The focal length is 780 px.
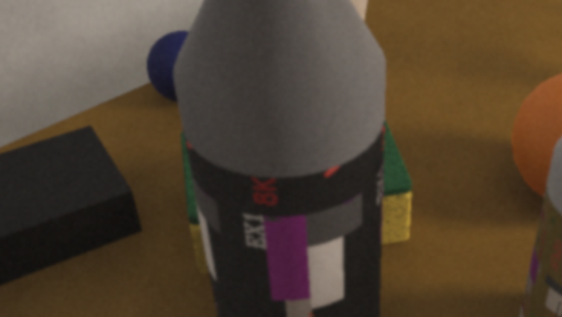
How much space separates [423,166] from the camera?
1.412ft

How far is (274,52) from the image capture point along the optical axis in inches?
9.05

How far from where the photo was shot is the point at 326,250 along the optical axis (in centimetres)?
26.9

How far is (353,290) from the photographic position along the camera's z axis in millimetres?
290

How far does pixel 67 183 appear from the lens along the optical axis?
0.394 m

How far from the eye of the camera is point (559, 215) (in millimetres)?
274

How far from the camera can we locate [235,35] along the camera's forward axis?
0.232 meters

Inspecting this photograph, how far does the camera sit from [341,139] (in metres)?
0.243
